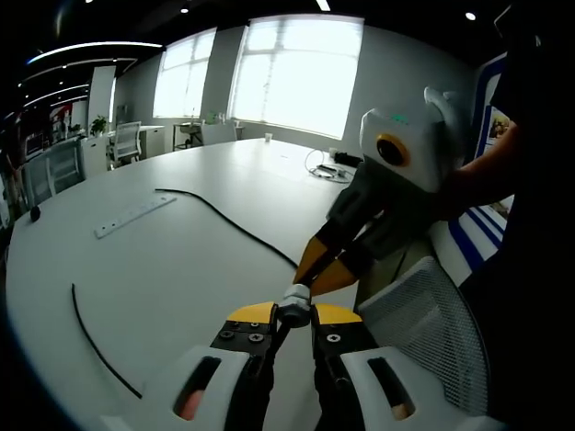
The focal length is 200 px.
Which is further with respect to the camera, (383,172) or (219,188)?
(219,188)

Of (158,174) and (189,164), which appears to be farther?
(189,164)

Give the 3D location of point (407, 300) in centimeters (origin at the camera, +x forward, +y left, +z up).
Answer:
(22.8, -17.5, -12.6)

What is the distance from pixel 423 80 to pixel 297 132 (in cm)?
176.4

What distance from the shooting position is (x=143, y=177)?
65.7 centimetres

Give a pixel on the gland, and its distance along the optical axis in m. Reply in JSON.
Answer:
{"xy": [293, 301], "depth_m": 0.109}

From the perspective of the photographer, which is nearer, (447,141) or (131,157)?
(447,141)

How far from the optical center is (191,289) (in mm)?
288

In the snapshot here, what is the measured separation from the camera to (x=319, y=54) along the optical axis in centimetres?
185.3

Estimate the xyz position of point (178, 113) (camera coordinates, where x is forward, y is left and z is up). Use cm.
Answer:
(308.8, 221.9, 205.6)

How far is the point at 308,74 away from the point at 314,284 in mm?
2668

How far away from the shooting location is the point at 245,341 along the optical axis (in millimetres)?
70

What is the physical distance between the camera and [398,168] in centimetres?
12.2

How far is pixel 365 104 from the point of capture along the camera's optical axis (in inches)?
71.30

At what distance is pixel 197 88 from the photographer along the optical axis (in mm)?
2729

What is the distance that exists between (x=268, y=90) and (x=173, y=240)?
2.65 meters

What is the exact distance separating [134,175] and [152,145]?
9.250 feet

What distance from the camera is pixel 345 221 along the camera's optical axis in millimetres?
164
